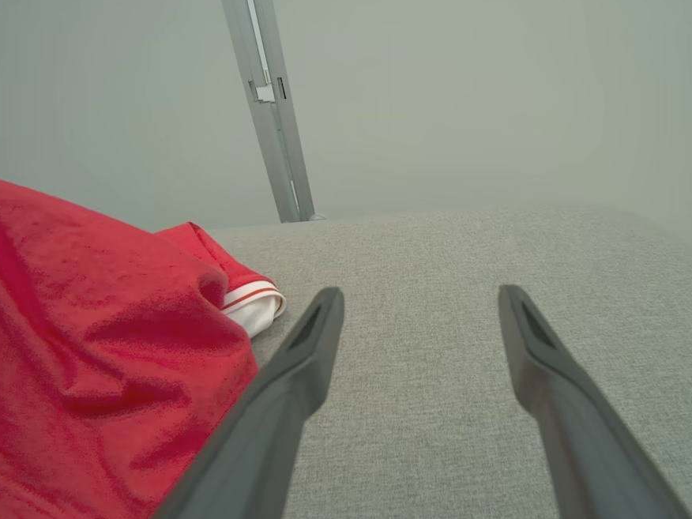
Estimate how far from the lens point (65, 40) is. Use centimetres.
63.8cm

Depth reading at point (411, 120), in centimetres?
65.5cm

How far is point (411, 120) away from point (497, 126), in centimetres?
15.0cm

Measure point (245, 79) to point (65, 40), straight line. Use centimetres.
26.5cm

